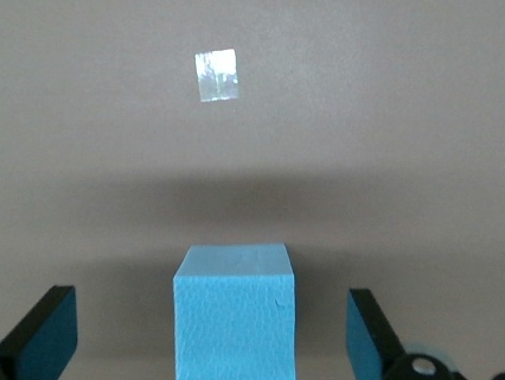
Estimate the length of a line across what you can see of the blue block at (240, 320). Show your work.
Actual span: about 5.6 cm
Opposite edges: (174, 322), (294, 319)
Span in the image = sqrt((294 - 174)^2 + (322 - 319)^2) = 120 px
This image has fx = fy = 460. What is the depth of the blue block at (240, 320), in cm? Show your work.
Distance = focal length * actual span / span in the image = 460 * 5.6 / 120 = 21.5 cm
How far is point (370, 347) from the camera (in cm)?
12.0
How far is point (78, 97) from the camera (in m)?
0.281
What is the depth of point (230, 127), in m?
0.280
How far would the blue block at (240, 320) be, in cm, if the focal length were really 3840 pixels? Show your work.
Distance = focal length * actual span / span in the image = 3840 * 5.6 / 120 = 179.2 cm
